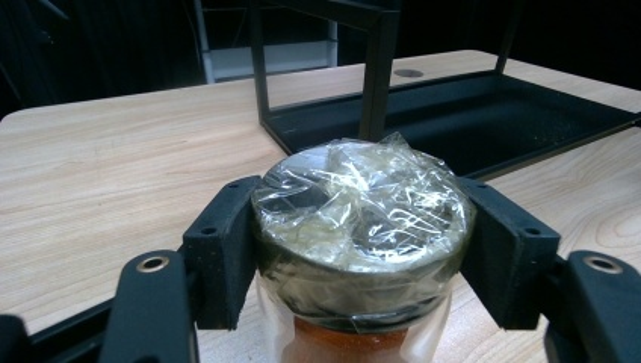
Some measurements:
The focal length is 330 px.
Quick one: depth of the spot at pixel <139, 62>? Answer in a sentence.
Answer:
It's about 70.3 inches away.
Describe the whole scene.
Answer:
A black gripper holds a clear jar with reddish-brown contents, its lid covered in shiny, wrinkled clear plastic. Behind it, a black frame with a flat base stands on a light wood-grain table. The area beyond the table is mostly dark.
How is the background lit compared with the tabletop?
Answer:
Much darker
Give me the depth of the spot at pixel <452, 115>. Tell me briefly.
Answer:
Looks like 12.5 inches.
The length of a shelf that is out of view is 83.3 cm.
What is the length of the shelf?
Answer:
83.3 cm
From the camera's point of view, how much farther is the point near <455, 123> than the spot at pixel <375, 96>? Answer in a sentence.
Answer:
The point near <455, 123> sits 5.7 inches further back.
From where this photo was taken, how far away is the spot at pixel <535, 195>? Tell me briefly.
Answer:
Approximately 8.3 inches.
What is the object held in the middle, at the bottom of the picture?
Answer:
A jar with plastic-wrapped lid
